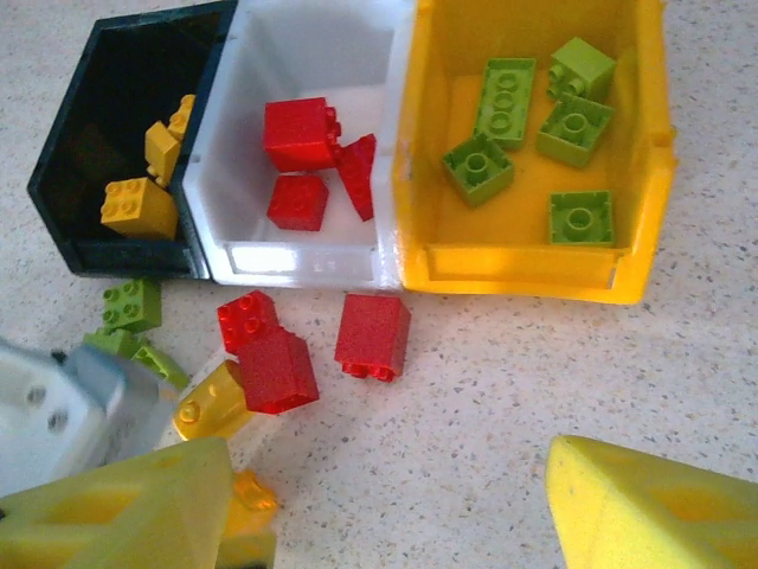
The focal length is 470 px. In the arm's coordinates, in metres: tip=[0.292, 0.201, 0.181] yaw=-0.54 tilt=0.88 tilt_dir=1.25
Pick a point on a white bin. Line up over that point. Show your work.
White bin: pixel (338, 50)
Going straight down, the gripper lands at: (468, 471)
Offset right in the image ~ -0.063 m
Offset up in the image ~ 0.269 m
Image right, in the arm's axes = (cos(yaw), sin(yaw)) = (cos(-0.54), sin(-0.54)) = (0.858, -0.514)
Image up, in the arm's axes = (-sin(yaw), cos(yaw)) = (0.514, 0.858)
Move = offset right * image right + offset up * image up = -0.063 * (0.858, -0.514) + 0.269 * (0.514, 0.858) = (0.084, 0.263) m
Goal = tip + move = (0.292, 0.201) + (0.084, 0.263) = (0.376, 0.464) m
Length of the move = sqrt(0.084**2 + 0.263**2) = 0.276 m
Lined up to begin with (within 0.02 m)? 0.276 >= 0.02, so no
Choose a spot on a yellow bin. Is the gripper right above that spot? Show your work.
Yellow bin: pixel (493, 248)
Going straight down, the gripper lands at: (468, 471)
Offset right in the image ~ 0.024 m
Offset up in the image ~ 0.103 m
Image right, in the arm's axes = (cos(yaw), sin(yaw)) = (cos(-0.54), sin(-0.54)) = (0.858, -0.514)
Image up, in the arm's axes = (-sin(yaw), cos(yaw)) = (0.514, 0.858)
Move = offset right * image right + offset up * image up = 0.024 * (0.858, -0.514) + 0.103 * (0.514, 0.858) = (0.074, 0.076) m
Goal = tip + move = (0.292, 0.201) + (0.074, 0.076) = (0.366, 0.277) m
Length of the move = sqrt(0.074**2 + 0.076**2) = 0.106 m
Lined up (within 0.02 m)? 0.106 >= 0.02, so no
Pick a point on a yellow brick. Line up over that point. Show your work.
Yellow brick: pixel (137, 210)
Going straight down, the gripper lands at: (468, 471)
Offset right in the image ~ -0.206 m
Offset up in the image ~ 0.167 m
Image right, in the arm's axes = (cos(yaw), sin(yaw)) = (cos(-0.54), sin(-0.54)) = (0.858, -0.514)
Image up, in the arm's axes = (-sin(yaw), cos(yaw)) = (0.514, 0.858)
Move = offset right * image right + offset up * image up = -0.206 * (0.858, -0.514) + 0.167 * (0.514, 0.858) = (-0.091, 0.249) m
Goal = tip + move = (0.292, 0.201) + (-0.091, 0.249) = (0.201, 0.450) m
Length of the move = sqrt((-0.091)**2 + 0.249**2) = 0.265 m
Lined up to begin with (within 0.02 m)? 0.265 >= 0.02, so no
